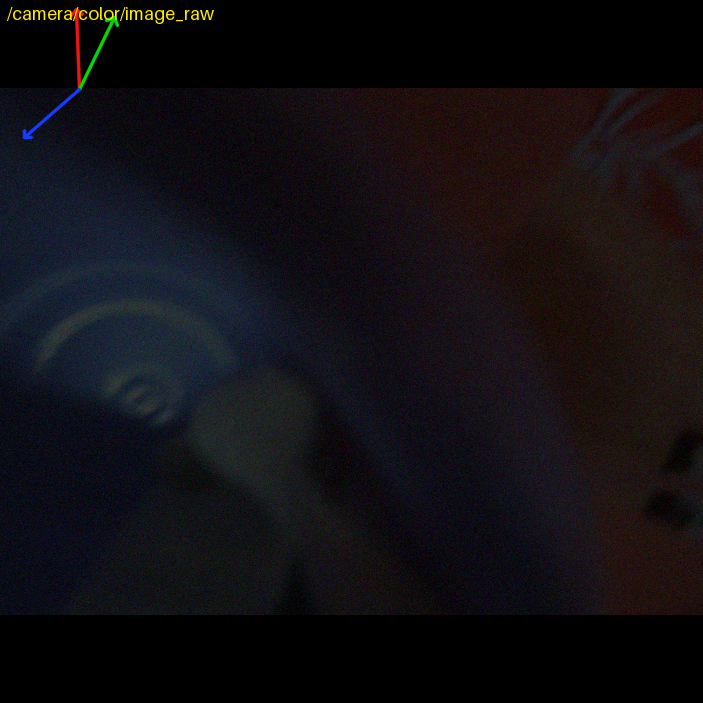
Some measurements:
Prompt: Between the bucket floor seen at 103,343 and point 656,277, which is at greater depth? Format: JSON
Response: {"estimate": "point 656,277"}

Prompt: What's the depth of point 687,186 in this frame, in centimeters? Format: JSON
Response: {"estimate_cm": 31.5}

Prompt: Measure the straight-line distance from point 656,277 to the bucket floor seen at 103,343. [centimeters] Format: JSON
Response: {"estimate_cm": 47.8}

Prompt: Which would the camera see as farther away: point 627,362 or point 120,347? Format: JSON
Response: {"estimate": "point 627,362"}

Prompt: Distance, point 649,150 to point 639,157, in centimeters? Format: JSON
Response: {"estimate_cm": 0.8}

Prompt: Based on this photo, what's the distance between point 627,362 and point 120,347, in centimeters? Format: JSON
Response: {"estimate_cm": 43.0}

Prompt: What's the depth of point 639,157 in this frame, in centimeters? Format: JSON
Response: {"estimate_cm": 31.0}

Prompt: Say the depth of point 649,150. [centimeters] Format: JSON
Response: {"estimate_cm": 30.2}

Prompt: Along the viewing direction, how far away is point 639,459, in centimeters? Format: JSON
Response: {"estimate_cm": 33.0}

